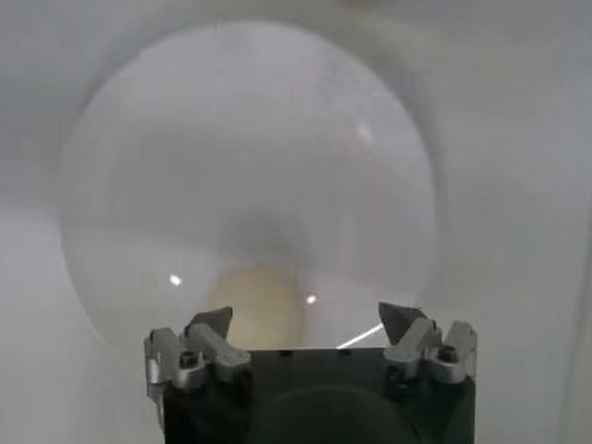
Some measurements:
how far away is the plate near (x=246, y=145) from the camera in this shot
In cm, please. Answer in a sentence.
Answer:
Looking through the camera, the plate near (x=246, y=145) is about 34.7 centimeters away.
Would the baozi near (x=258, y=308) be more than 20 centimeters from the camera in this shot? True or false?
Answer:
true
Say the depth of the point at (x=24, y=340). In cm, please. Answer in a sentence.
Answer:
The point at (x=24, y=340) has a depth from the camera of 32.7 centimeters.
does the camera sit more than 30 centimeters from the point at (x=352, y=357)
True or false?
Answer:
false
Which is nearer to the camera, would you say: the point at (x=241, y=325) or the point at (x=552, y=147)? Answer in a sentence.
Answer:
Comparing the point at (x=241, y=325) with the point at (x=552, y=147), the nearer to the camera is the point at (x=241, y=325).
